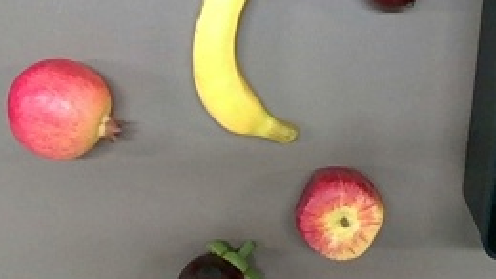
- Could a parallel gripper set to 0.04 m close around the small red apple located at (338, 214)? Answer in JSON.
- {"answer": false}
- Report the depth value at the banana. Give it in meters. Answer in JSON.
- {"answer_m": 0.579}
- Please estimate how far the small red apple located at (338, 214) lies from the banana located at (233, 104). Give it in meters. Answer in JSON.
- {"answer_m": 0.117}
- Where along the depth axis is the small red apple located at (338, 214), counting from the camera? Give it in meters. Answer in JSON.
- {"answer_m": 0.560}
